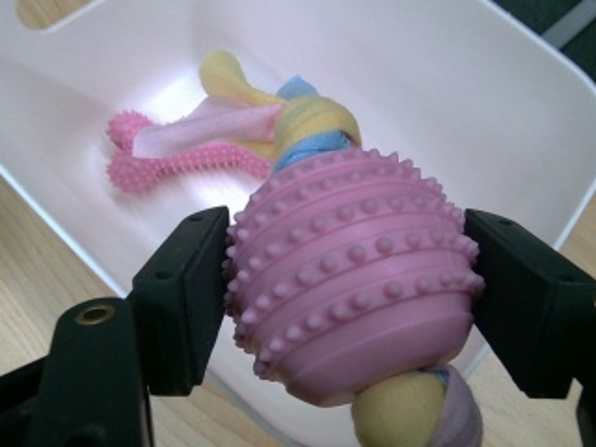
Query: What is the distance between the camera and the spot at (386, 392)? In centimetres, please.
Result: 7.2 centimetres from the camera.
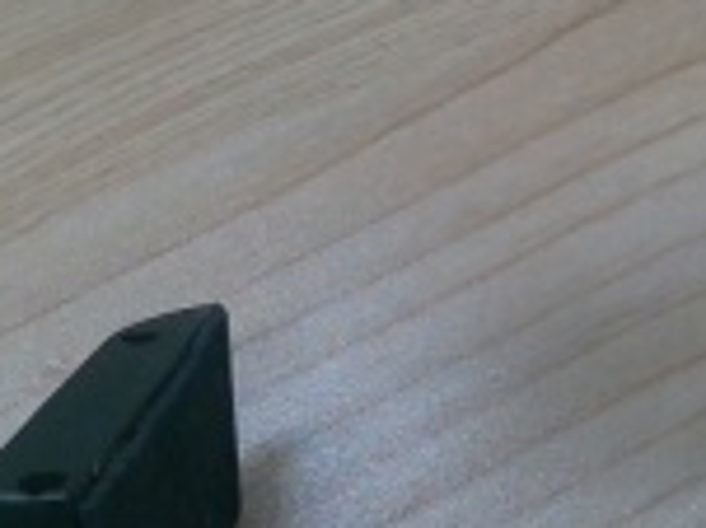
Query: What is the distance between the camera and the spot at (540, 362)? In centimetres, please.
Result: 11.5 centimetres from the camera.
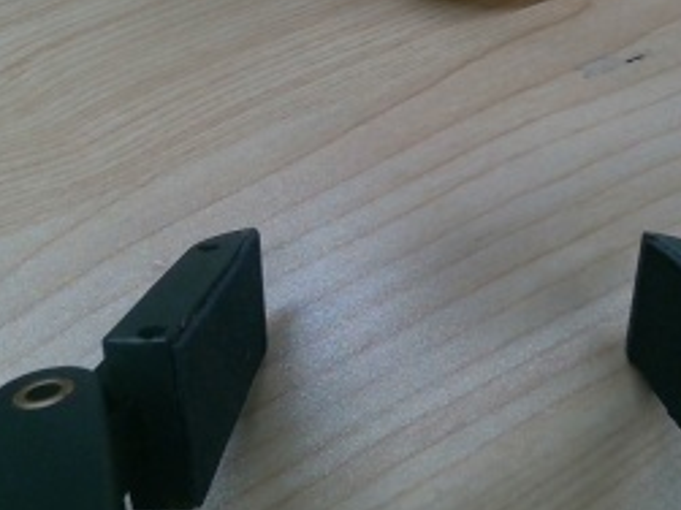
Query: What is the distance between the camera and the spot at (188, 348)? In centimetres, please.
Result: 6.8 centimetres from the camera.
